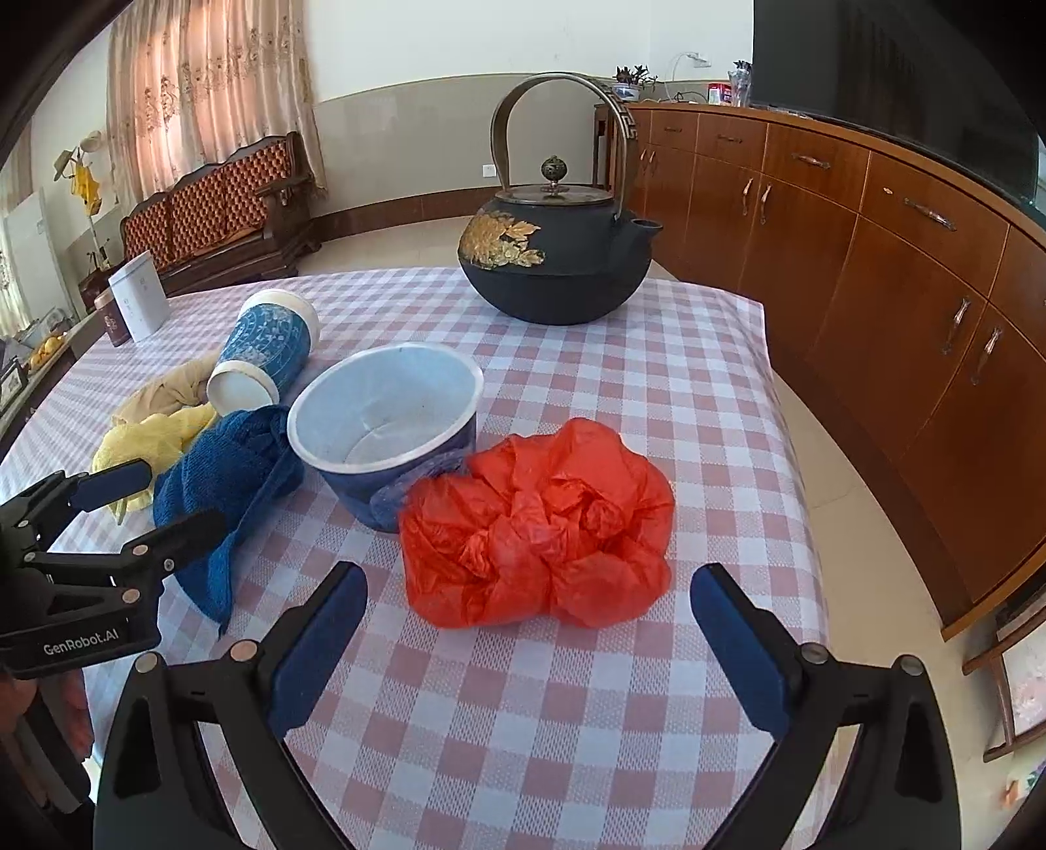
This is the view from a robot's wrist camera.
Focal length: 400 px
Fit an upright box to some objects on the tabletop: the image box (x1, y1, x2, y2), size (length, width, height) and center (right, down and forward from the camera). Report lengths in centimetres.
- red plastic bag: [399, 418, 675, 628]; [9.1, 5.9, 5.3]; [0.6, 4.1, 13.2] cm

